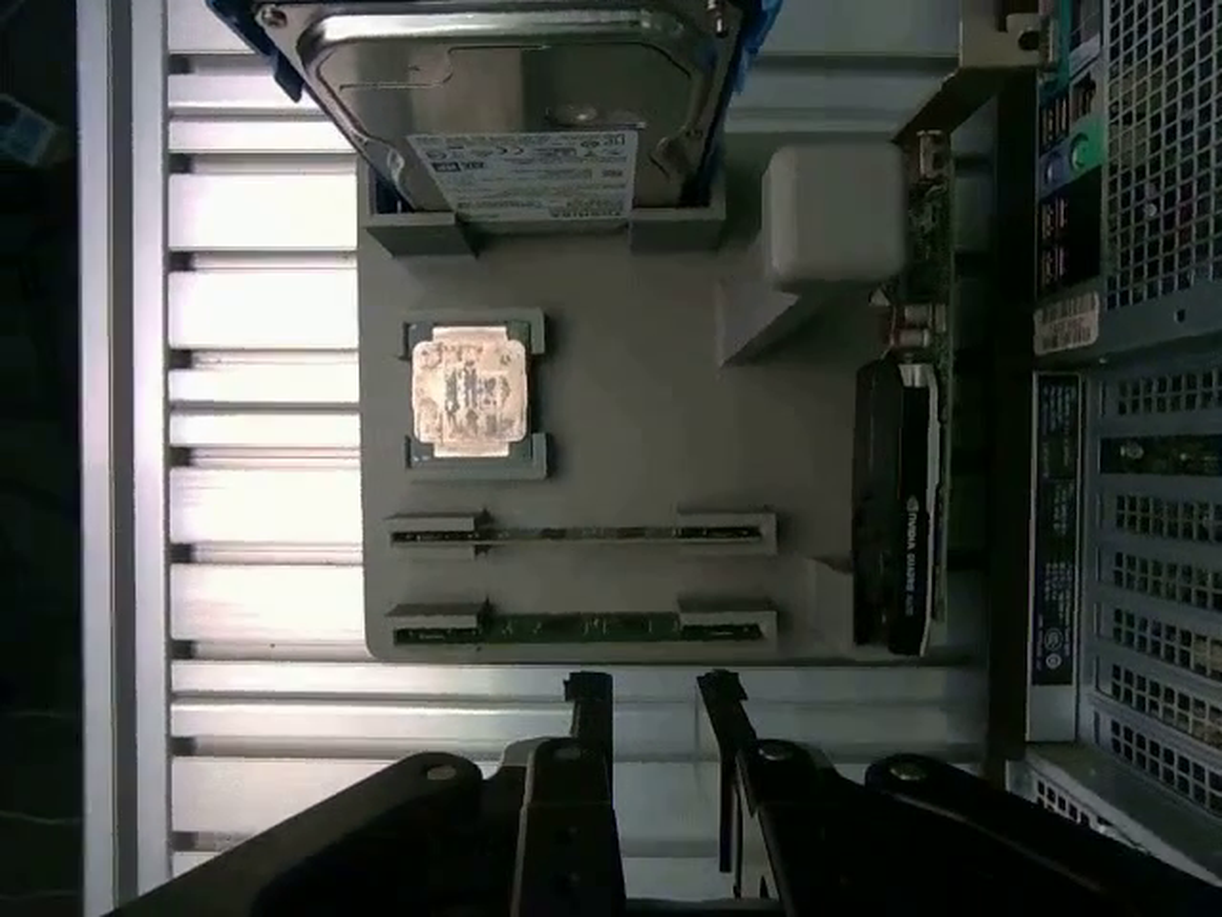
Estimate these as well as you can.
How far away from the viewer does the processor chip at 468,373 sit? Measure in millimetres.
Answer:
around 281 millimetres
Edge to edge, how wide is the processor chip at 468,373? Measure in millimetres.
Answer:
around 43 millimetres
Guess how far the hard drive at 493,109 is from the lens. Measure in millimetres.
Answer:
around 185 millimetres
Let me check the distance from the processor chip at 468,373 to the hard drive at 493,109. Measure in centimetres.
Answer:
around 11.3 centimetres
